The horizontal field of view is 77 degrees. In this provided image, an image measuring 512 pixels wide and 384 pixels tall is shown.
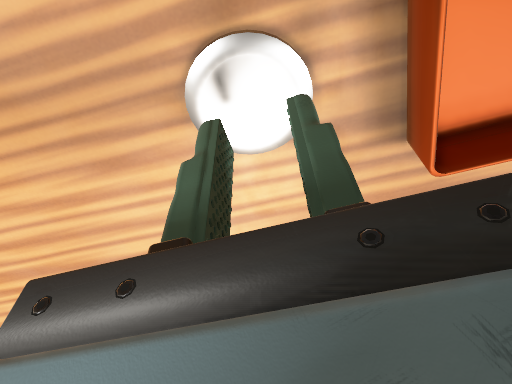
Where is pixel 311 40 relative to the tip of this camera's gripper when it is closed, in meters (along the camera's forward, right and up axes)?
(0.003, 0.025, 0.042)

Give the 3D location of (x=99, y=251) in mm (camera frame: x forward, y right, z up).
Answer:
(249, -121, -46)

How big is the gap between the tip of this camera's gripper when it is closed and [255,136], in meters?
0.029

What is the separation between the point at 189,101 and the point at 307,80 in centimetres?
6.1

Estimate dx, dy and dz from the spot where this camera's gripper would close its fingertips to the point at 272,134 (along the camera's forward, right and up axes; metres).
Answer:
(0.028, 0.008, 0.001)

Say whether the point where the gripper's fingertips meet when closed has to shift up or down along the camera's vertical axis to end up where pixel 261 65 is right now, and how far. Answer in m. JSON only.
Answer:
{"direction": "up", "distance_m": 0.030}

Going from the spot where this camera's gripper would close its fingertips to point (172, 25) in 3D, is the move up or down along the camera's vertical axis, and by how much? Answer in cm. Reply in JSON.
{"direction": "up", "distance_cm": 4.6}

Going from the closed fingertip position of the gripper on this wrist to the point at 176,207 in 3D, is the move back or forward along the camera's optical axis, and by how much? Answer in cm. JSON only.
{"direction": "back", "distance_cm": 4.5}

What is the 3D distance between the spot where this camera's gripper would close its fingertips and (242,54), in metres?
0.034

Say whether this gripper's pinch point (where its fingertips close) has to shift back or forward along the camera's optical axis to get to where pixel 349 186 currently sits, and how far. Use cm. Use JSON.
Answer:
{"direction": "back", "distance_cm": 6.1}

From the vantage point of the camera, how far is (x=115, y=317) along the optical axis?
0.063m

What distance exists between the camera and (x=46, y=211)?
0.221 m

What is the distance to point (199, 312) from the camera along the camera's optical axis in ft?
0.190

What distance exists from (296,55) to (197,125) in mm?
62

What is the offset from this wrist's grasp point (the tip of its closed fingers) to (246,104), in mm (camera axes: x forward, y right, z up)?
(16, -6, 15)

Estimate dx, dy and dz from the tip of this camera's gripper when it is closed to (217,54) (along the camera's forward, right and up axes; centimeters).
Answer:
(0.0, -1.9, 3.4)

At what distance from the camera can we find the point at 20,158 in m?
0.192

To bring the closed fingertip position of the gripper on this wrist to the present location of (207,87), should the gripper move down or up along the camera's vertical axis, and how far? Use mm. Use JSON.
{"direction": "up", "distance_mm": 21}

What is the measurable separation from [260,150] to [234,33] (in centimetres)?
6.3

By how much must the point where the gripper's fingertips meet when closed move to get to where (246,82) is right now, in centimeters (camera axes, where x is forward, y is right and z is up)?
(0.9, -0.6, 2.4)
